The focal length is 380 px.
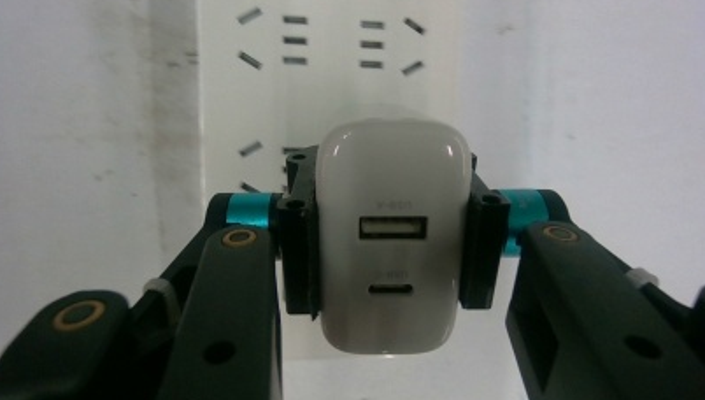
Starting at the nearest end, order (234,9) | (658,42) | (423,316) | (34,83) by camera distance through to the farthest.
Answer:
(423,316), (234,9), (34,83), (658,42)

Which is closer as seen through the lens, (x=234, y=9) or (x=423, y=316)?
(x=423, y=316)

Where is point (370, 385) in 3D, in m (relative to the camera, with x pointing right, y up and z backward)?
(0.009, -0.087, -0.179)

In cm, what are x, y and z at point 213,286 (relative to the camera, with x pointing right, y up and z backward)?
(-2.3, -1.4, -6.2)

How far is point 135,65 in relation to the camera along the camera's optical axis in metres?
0.14

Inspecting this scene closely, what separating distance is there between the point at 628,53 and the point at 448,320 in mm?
158

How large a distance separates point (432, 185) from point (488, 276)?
1.01 inches

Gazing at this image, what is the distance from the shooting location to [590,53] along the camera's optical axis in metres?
0.17

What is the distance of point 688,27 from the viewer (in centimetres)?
17.3

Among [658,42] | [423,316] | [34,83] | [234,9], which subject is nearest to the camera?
[423,316]

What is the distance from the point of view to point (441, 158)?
0.08 meters

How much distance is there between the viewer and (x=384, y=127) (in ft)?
0.27

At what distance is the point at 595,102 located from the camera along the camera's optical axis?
17.2 cm

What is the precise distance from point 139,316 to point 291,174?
5.2 cm

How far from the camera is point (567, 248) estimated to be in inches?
2.84

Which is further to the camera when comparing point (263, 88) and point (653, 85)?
point (653, 85)

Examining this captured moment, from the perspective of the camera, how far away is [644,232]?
187 millimetres

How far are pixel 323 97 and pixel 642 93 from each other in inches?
5.95

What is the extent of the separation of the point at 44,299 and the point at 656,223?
0.28m

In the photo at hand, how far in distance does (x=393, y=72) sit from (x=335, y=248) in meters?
0.07

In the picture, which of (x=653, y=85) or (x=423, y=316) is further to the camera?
(x=653, y=85)

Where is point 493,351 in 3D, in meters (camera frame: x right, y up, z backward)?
(0.068, -0.073, -0.185)

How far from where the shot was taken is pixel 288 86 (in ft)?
0.41
